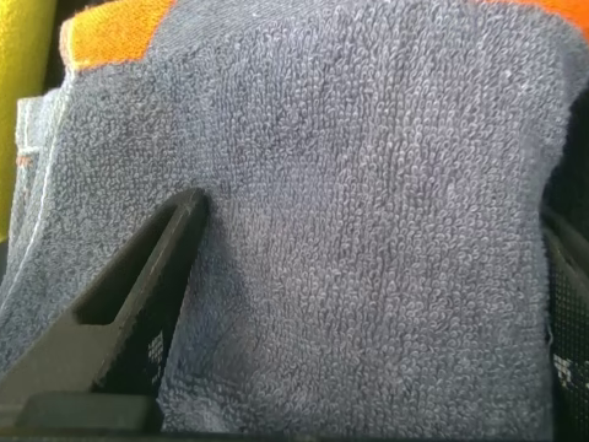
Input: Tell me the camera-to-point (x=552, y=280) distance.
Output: 9.0 cm
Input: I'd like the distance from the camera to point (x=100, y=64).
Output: 13.3 cm
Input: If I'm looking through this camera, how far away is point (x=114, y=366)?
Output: 7.3 cm
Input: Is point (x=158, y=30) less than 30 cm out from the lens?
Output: yes
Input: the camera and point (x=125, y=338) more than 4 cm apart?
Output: yes
